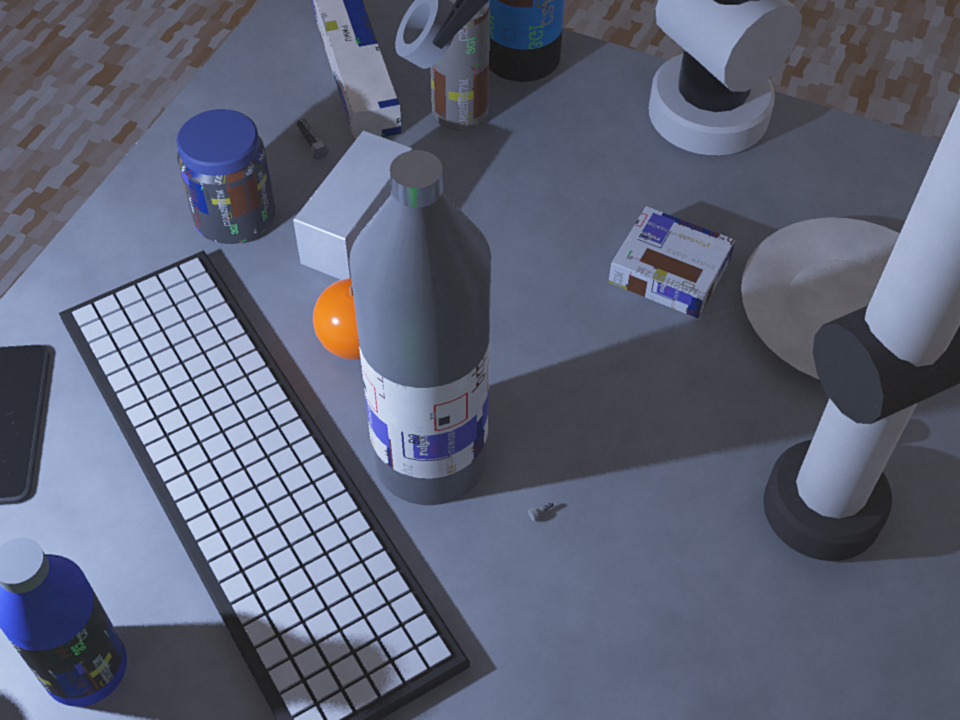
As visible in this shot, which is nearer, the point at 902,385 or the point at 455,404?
the point at 902,385

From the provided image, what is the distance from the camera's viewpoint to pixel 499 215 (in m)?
1.112

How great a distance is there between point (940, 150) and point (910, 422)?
39.6cm

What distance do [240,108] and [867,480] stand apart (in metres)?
0.675

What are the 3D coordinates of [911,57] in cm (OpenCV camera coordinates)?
(76.6, -53.7, 222.7)

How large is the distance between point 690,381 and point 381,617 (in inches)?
12.55

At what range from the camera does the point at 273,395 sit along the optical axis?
0.978 m

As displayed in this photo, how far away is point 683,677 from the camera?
2.831ft

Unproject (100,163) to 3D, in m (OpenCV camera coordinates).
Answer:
(-0.624, -0.323, 2.062)

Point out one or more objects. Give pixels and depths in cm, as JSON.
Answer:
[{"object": "bottle", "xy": [424, 336], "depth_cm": 77.0}, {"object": "can", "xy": [463, 76], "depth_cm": 111.7}]

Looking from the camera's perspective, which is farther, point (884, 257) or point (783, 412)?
point (884, 257)

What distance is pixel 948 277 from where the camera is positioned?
26.66 inches

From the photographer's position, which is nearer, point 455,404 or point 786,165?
point 455,404

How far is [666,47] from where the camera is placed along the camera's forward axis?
2.238 meters

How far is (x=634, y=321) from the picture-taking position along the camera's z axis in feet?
3.424

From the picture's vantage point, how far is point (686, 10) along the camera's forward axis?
107.6 cm

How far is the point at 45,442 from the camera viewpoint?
0.971 metres

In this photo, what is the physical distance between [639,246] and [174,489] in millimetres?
428
